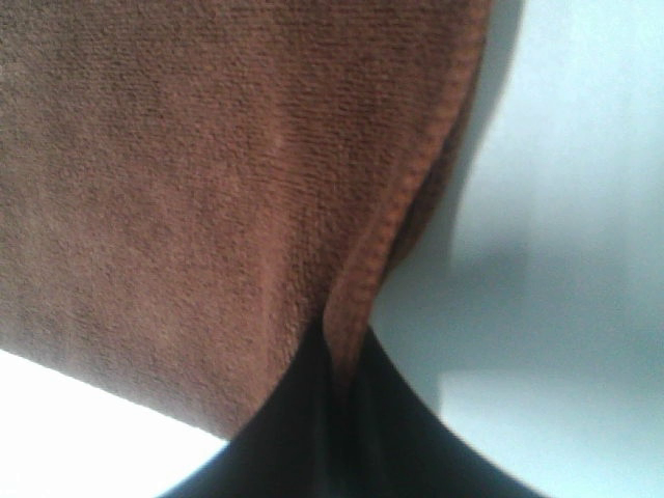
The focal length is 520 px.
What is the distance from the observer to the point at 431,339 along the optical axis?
11.7 centimetres

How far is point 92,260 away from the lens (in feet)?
0.542

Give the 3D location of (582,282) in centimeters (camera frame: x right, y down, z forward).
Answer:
(4.6, 1.0, 9.6)

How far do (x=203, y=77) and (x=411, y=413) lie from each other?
90mm

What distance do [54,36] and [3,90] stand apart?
0.030 meters

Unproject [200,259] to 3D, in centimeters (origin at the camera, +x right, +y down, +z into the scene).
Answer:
(-3.6, 0.8, 14.3)

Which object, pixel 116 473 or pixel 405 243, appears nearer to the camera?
pixel 405 243

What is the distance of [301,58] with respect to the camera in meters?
0.110

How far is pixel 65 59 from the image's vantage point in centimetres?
14.6

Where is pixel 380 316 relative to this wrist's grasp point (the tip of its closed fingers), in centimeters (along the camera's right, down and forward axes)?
(1.1, -1.1, 0.2)

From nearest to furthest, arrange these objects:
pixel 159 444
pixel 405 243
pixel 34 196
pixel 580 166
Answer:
pixel 580 166
pixel 405 243
pixel 34 196
pixel 159 444

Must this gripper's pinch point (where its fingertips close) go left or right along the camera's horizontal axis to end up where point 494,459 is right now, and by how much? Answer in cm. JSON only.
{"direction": "right", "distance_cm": 3.7}

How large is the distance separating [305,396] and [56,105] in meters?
0.119

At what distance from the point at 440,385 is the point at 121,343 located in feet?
0.343

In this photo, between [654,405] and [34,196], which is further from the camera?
[34,196]

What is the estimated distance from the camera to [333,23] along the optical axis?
0.105 metres

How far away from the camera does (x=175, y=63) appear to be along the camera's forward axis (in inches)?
5.04

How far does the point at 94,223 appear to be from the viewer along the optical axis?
160mm

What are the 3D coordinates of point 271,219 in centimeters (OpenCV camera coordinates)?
(-1.5, -0.3, 12.5)

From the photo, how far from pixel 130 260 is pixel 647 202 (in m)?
0.134

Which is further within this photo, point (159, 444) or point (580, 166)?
point (159, 444)

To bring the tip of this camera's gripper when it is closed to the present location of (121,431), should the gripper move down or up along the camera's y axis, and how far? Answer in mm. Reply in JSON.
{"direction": "down", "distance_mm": 47}

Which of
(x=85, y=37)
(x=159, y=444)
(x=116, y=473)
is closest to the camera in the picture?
(x=85, y=37)

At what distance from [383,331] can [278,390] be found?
4.0cm

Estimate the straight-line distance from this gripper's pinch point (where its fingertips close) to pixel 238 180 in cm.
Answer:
5.0

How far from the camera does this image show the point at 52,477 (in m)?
0.260

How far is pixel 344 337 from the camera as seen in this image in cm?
10.7
